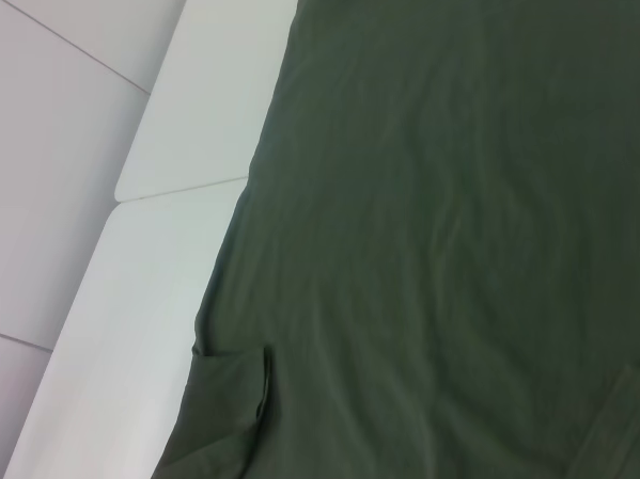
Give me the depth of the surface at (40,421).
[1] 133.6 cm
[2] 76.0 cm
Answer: [2]
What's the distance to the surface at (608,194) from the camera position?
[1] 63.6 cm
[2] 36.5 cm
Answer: [2]
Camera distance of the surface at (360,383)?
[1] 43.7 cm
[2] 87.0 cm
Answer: [1]
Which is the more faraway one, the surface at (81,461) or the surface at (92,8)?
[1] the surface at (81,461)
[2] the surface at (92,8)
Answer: [2]
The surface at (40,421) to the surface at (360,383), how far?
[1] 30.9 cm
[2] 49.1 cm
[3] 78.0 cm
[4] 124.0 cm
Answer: [2]
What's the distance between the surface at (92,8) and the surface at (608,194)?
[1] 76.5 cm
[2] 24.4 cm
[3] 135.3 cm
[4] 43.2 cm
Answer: [1]
